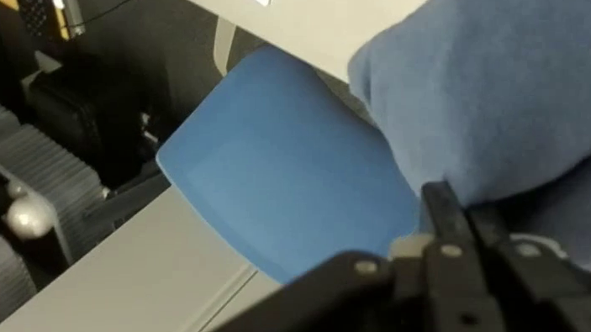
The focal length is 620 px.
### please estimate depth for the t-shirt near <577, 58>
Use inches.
I'd say 5.8 in.

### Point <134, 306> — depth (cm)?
172.9 cm.

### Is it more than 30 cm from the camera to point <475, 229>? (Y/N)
N

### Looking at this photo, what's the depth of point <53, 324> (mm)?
The depth is 1682 mm.

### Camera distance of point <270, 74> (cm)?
Its depth is about 115.0 cm.

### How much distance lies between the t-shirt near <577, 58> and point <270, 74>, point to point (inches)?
About 40.1 in.

